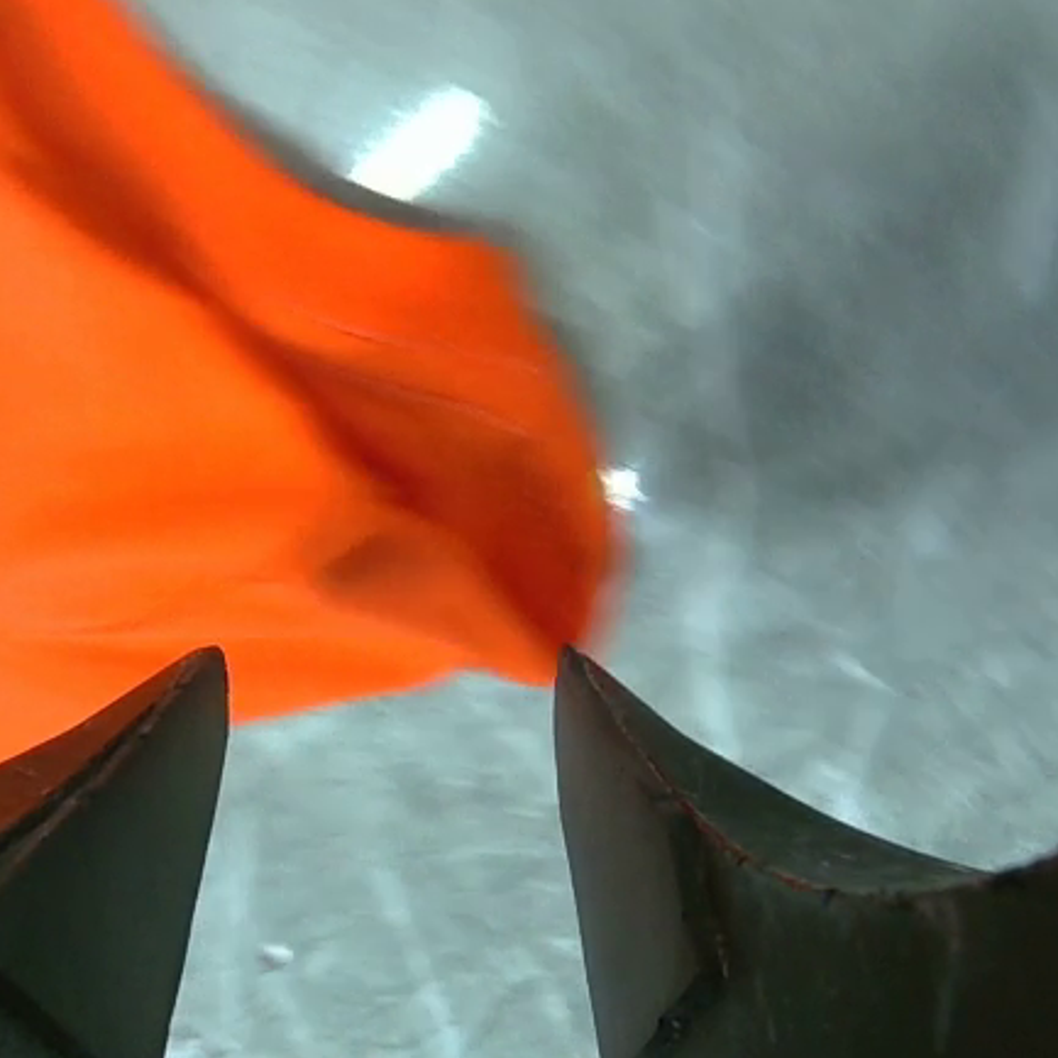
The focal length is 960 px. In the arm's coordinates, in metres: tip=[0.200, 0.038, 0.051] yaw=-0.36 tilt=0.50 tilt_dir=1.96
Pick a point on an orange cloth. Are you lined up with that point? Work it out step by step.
Orange cloth: at (23, 399)
Where the gripper would land: (471, 551)
Gap right in the picture ≈ -0.102 m
Gap up in the picture ≈ 0.018 m
Picture right, in the arm's axes = (cos(yaw), sin(yaw)) = (cos(-0.36), sin(-0.36)) = (0.936, -0.352)
Picture up, in the arm's axes = (-sin(yaw), cos(yaw)) = (0.352, 0.936)
Move = gap right × picture right + gap up × picture up = -0.102 × (0.936, -0.352) + 0.018 × (0.352, 0.936) = (-0.089, 0.053) m
New position = tip + move = (0.200, 0.038) + (-0.089, 0.053) = (0.111, 0.091) m
Length of the move = √((-0.089)² + 0.053²) = 0.104 m
Lined up (within 0.02 m)? 0.104 ≥ 0.02, so no
